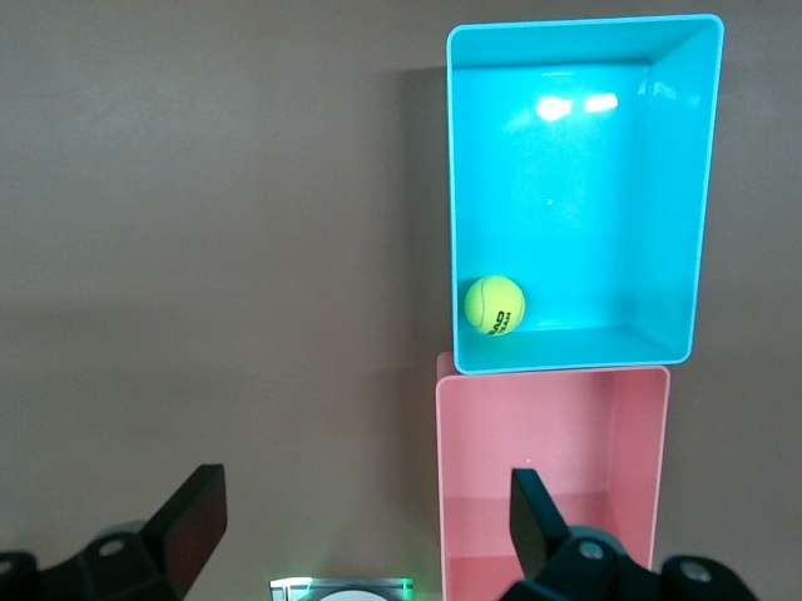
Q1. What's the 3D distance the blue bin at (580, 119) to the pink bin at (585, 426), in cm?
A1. 36.5 centimetres

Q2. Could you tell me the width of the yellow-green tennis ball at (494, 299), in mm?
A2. 63 millimetres

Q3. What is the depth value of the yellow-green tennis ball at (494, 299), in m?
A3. 0.515 metres

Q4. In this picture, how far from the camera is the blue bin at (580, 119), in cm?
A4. 51.8 centimetres

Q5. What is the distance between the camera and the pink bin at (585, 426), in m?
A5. 0.606 metres

